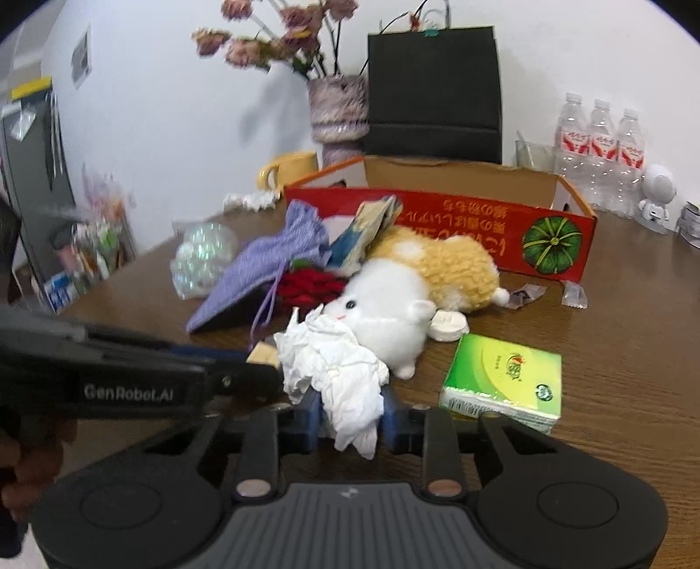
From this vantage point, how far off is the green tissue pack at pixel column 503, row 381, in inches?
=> 6.2 in
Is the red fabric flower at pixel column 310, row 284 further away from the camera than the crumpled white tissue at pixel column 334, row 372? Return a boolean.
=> True
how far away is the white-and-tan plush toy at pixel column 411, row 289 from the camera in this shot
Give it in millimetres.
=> 191 mm
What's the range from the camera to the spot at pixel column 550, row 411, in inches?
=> 5.4 in
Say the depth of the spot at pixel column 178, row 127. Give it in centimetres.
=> 92.1 cm
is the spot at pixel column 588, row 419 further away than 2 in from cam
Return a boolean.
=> True
